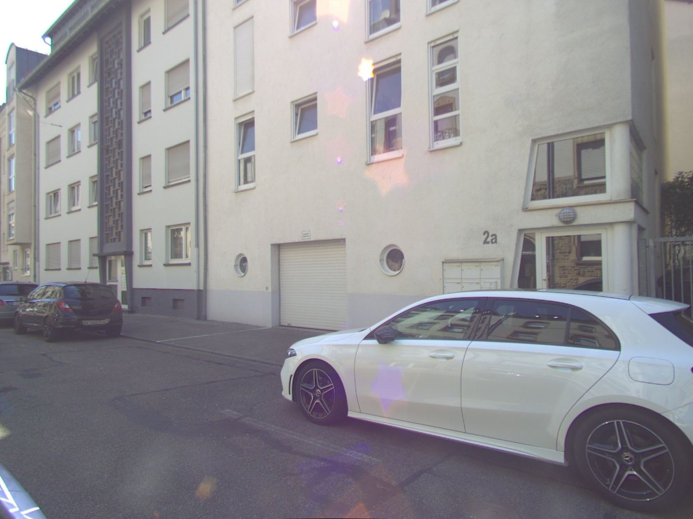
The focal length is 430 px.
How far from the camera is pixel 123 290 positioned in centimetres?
1775

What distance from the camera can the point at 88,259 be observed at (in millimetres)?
19996

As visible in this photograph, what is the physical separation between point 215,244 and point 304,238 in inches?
158

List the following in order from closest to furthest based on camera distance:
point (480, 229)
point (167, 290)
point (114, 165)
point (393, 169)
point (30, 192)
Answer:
point (480, 229) < point (393, 169) < point (167, 290) < point (114, 165) < point (30, 192)

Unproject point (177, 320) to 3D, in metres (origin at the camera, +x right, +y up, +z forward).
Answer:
(-5.72, -2.00, 14.47)

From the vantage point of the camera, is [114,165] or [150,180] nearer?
[150,180]

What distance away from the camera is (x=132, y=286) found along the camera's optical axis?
17187mm

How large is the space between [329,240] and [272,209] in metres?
2.04

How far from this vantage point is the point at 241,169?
13.2 meters

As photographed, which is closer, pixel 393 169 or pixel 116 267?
pixel 393 169

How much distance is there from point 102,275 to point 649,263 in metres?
19.5

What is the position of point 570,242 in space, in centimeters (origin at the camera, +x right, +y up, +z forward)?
(497, 36, 970)

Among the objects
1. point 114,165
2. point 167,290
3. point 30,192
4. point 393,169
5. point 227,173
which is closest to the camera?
point 393,169

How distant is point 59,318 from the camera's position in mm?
10185

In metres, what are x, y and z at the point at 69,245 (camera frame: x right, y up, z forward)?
(-14.14, 0.68, 21.78)

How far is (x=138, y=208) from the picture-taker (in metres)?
17.0

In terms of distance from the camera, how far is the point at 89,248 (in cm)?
2005

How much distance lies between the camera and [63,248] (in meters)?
22.1

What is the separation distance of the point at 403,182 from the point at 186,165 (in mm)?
9052

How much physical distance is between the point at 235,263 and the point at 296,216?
2.95 meters

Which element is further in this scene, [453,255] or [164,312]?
[164,312]

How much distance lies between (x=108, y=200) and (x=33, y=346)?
412 inches

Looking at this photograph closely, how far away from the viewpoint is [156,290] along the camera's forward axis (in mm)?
15964
